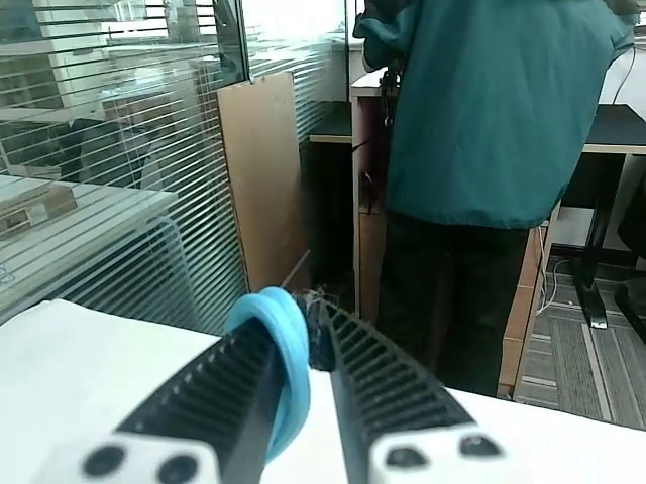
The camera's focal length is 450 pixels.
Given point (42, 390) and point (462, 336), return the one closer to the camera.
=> point (42, 390)
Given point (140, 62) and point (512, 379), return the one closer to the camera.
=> point (140, 62)
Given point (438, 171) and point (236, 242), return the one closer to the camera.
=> point (438, 171)
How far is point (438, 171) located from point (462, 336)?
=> 48.4 cm
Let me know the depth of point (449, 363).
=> 125.2 cm
